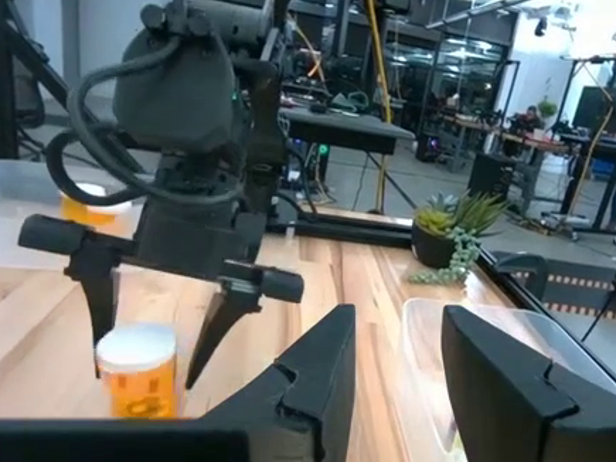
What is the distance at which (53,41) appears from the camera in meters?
4.843

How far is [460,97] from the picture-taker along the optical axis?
486.5cm

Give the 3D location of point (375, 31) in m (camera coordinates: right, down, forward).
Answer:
(0.193, -0.555, 1.272)

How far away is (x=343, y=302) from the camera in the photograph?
52.2cm

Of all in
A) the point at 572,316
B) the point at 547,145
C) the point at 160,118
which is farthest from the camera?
the point at 547,145

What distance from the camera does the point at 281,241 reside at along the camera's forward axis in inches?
26.38

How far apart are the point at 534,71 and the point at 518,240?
213.2cm

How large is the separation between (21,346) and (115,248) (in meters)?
0.136

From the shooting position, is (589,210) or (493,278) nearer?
(493,278)

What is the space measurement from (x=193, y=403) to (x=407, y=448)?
0.514ft

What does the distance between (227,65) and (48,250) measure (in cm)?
16.0

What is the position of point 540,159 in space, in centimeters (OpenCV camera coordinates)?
(215.2, -66.4, 401.7)

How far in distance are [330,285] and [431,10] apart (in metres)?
4.996

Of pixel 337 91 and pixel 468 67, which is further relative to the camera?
pixel 468 67

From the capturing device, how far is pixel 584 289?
2.865 m

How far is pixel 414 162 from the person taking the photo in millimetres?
5004

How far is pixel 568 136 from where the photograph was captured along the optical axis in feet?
11.843

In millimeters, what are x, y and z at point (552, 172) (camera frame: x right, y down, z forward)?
(2287, -551, 4030)

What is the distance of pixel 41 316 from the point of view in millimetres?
411

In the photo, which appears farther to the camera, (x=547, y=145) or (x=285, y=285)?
(x=547, y=145)

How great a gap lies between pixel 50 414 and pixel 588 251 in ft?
13.907

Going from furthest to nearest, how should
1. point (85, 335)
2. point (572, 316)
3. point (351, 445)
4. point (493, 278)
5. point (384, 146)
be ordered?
point (572, 316)
point (384, 146)
point (493, 278)
point (85, 335)
point (351, 445)

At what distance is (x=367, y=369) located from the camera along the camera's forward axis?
406 millimetres
